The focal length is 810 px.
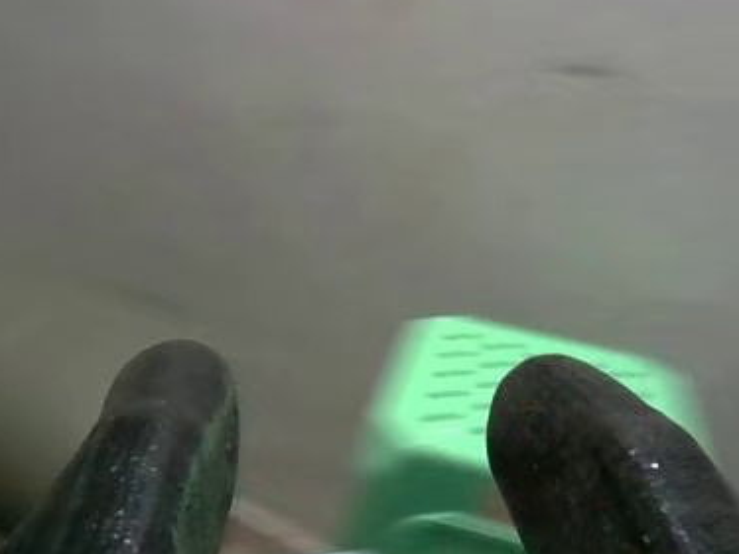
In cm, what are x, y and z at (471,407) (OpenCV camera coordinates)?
(8.7, 11.2, 69.2)

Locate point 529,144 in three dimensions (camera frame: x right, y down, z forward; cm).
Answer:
(17.2, -14.2, 89.4)

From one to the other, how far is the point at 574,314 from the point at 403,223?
0.742ft

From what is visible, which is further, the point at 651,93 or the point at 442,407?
the point at 651,93

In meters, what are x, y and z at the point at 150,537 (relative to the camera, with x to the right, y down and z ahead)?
(-0.017, 0.020, 0.060)

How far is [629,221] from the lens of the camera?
87.6cm

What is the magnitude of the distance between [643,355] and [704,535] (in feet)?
2.915

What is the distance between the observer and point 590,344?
924mm

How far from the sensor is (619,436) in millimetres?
76

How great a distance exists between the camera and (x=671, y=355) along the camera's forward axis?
89.4cm

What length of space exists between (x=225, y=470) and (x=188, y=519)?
0.073 ft

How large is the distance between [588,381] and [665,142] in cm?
82.3

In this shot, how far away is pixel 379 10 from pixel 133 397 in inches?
35.33

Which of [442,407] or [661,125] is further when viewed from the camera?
[661,125]

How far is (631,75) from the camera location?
846 millimetres

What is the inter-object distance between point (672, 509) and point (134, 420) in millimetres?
47

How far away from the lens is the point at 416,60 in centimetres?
91.8

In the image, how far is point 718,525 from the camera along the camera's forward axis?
64mm

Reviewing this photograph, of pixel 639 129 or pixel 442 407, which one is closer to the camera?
pixel 442 407

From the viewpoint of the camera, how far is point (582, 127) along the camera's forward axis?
2.853ft

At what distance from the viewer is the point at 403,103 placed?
3.080 feet
